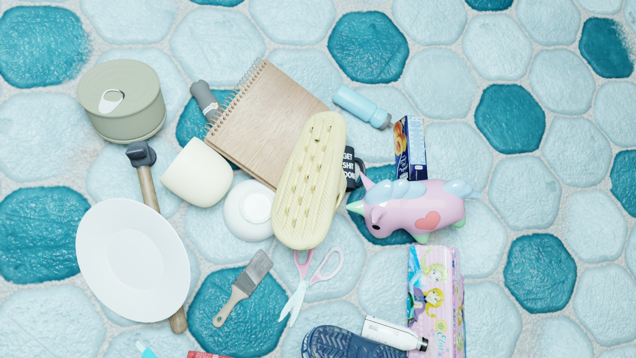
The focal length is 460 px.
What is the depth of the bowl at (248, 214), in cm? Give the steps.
Edge pixels: (248, 179), (248, 241)
True span parallel to the image plane ≈ 11.0 cm
Span in pixels = 241 − 179 = 62 px
Distance from the camera = focal length × true span / span in pixels = 460 × 11.0 / 62 = 81.6 cm
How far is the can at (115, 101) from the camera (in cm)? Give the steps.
Edge pixels: (78, 100), (164, 100)
True span parallel to the image plane ≈ 14.4 cm
Span in pixels = 164 − 78 = 86 px
Distance from the camera = focal length × true span / span in pixels = 460 × 14.4 / 86 = 77.0 cm
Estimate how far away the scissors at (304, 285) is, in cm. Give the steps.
Edge pixels: (309, 250), (291, 327)
True span parallel to the image plane ≈ 14.4 cm
Span in pixels = √((309 − 291)² + (327 − 250)²) = 79 px
Distance from the camera = focal length × true span / span in pixels = 460 × 14.4 / 79 = 83.8 cm
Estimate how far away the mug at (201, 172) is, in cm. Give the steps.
Edge pixels: (175, 157), (225, 195)
True span parallel to the image plane ≈ 10.7 cm
Span in pixels = √((225 − 175)² + (195 − 157)²) = 63 px
Distance from the camera = focal length × true span / span in pixels = 460 × 10.7 / 63 = 78.1 cm
